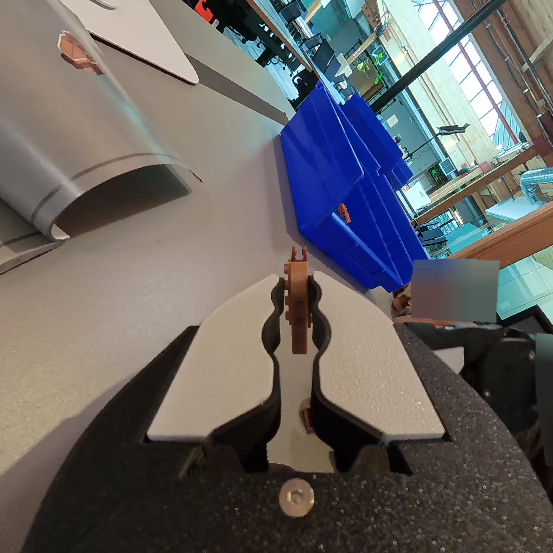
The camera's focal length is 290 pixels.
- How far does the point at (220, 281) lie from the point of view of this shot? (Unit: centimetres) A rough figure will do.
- In this image, the depth of the point at (220, 281) is roughly 21cm.
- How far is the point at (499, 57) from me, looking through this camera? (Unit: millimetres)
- The point at (499, 57) sits 4659mm from the camera.
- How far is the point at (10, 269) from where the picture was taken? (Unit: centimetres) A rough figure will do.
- The point at (10, 269) sits 13cm from the camera.
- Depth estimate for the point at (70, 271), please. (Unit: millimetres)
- The distance between the lens and the point at (70, 271) is 142mm.
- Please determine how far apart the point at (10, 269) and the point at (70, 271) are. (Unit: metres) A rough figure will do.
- As the crow flies, the point at (10, 269) to the point at (70, 271) is 0.02m.
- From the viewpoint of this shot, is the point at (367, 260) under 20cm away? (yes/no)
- No
